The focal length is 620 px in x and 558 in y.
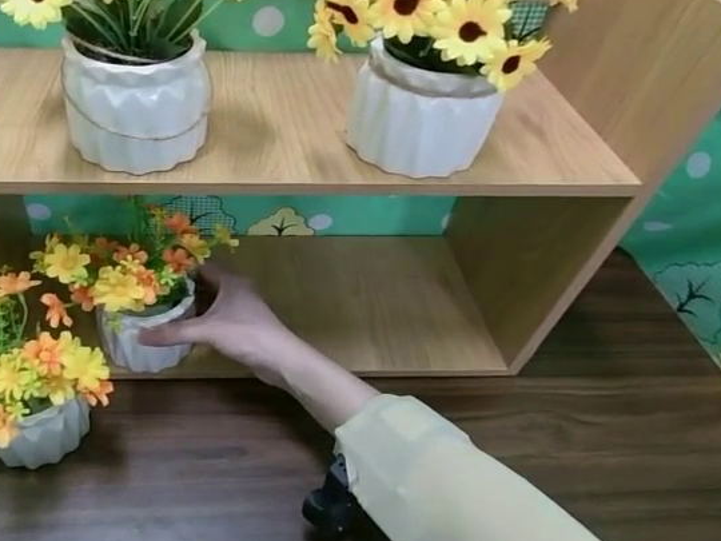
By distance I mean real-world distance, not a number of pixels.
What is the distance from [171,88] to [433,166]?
0.580ft

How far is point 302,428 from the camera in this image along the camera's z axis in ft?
1.83

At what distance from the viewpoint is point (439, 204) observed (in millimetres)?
748

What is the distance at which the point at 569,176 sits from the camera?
459 mm

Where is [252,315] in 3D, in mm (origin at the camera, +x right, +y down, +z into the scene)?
(-86, 41, 502)

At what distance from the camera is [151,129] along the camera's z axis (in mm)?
353

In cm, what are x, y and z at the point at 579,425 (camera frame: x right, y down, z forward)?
(18.8, 15.1, 62.4)

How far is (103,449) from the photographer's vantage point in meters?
0.51

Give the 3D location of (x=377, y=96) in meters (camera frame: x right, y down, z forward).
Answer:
(0.011, -0.119, 0.389)

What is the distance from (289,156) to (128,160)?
0.360ft

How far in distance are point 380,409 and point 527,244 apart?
0.24 metres

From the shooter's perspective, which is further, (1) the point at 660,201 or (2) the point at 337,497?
(1) the point at 660,201

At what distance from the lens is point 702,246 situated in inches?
29.32

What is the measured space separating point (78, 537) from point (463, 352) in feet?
1.27

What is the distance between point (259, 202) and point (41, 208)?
0.787ft

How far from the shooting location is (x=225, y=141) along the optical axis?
41.9cm

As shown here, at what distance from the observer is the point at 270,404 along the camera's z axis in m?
0.57

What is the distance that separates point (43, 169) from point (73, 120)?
1.58 inches

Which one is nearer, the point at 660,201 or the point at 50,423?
the point at 50,423

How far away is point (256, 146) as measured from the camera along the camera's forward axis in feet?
1.38
